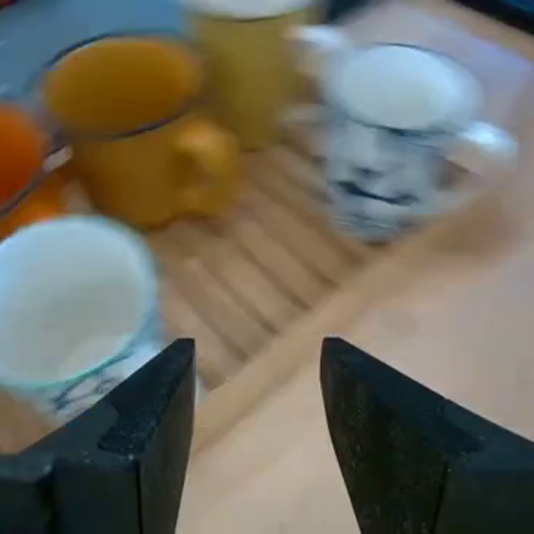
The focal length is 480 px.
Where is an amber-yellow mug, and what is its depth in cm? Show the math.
Location: (156, 168)
Edges: (101, 35), (179, 213)
Apparent size = √((179 - 101)² + (213 - 35)²) = 194 px
Physical size ≈ 13.2 cm
Depth = focal length · physical size / apparent size = 480 · 13.2 / 194 = 32.7 cm
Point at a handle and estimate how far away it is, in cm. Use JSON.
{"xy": [205, 146], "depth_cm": 28.8}
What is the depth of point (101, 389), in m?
0.190
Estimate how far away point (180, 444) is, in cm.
8.4
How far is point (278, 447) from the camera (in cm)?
26.5
